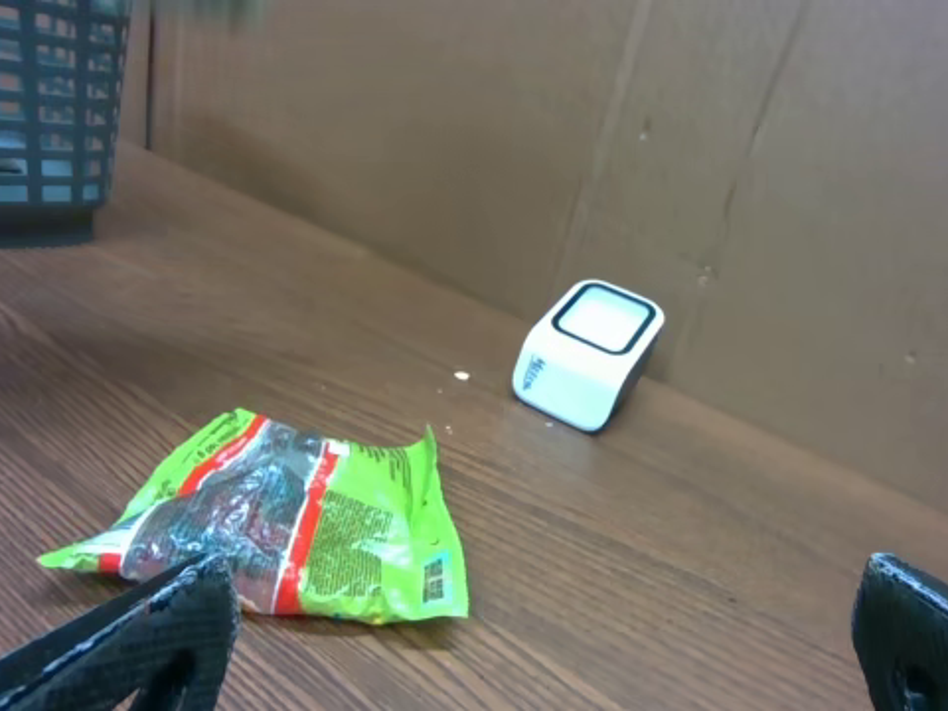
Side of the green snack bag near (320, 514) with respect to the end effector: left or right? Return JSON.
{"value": "left"}
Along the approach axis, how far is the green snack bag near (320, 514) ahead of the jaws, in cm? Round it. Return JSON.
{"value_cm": 18}
